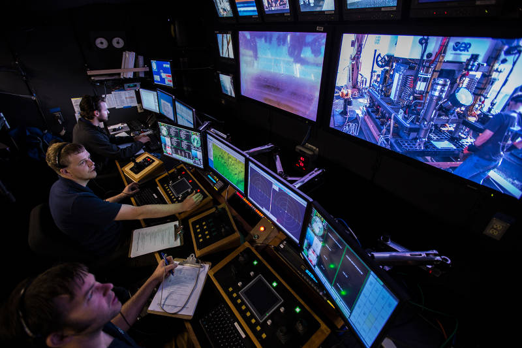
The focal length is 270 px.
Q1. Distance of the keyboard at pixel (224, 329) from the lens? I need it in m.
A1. 1.100 metres

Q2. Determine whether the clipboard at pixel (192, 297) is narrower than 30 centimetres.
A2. yes

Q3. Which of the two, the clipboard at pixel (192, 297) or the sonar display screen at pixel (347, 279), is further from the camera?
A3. the clipboard

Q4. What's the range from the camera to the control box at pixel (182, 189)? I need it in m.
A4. 1.760 metres

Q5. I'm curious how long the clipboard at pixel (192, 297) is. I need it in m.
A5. 0.309 metres

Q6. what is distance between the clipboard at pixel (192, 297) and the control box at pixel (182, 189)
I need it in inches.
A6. 29.3 inches

